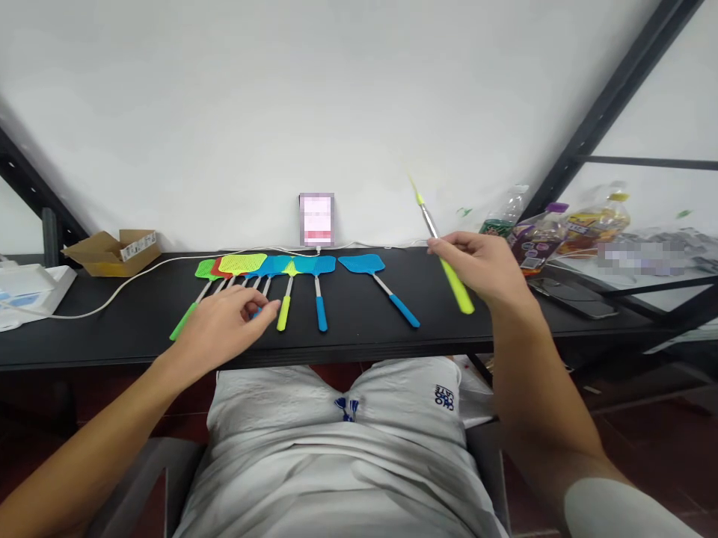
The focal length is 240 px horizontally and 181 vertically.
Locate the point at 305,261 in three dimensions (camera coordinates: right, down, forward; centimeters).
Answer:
(-13.4, -2.6, 57.0)

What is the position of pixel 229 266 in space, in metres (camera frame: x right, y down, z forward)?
(-0.295, -0.008, 0.508)

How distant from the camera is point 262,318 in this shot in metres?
0.257

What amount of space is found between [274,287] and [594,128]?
0.779 meters

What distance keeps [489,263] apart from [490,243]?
0.114 ft

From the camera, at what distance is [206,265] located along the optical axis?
50.9 centimetres

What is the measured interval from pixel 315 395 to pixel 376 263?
1.233ft

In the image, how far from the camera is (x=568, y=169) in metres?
0.617

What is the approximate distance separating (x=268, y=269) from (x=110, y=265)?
1.102ft

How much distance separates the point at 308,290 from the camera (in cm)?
45.4

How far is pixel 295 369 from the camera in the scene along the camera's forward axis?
487 millimetres

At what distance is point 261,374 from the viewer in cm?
44.6

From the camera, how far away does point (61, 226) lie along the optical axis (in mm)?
462

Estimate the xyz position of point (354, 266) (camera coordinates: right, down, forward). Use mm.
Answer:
(-14, -9, 566)

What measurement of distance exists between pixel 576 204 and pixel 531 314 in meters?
0.684

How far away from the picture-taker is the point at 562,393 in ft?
0.907

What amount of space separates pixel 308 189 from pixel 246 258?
302 mm

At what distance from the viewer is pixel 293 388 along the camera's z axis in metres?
0.428
